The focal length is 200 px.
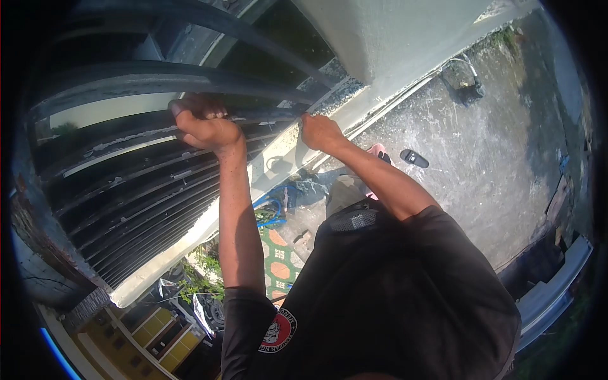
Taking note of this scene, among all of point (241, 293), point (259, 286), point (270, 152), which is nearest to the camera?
point (241, 293)

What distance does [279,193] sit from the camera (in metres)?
2.06

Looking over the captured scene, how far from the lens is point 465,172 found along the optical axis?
4.576 feet

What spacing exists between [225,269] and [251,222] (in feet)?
0.33

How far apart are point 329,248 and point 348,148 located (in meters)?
0.19

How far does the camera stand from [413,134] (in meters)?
1.45

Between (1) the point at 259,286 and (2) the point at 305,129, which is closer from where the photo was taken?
(1) the point at 259,286

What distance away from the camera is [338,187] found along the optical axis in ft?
2.91

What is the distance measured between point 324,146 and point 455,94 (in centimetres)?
163.5

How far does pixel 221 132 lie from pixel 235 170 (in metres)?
0.07

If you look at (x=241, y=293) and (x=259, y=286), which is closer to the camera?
(x=241, y=293)

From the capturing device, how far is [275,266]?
2516 mm

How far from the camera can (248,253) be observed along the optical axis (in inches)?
11.70

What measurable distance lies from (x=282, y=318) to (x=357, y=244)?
0.19 m

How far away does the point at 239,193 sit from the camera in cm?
27.4

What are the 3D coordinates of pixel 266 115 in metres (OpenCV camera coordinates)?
(-0.084, -0.154, 0.358)

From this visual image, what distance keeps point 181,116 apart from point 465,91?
1.87 meters

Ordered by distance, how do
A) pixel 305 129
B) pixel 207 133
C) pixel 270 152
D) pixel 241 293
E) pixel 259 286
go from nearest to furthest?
pixel 207 133 < pixel 241 293 < pixel 259 286 < pixel 305 129 < pixel 270 152

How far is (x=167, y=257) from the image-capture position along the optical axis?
0.76 meters

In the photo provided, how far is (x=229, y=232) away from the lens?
0.28 metres

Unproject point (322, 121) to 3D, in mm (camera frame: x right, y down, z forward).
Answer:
(31, -157, 409)

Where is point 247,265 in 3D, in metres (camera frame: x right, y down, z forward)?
(-0.103, 0.121, 0.297)
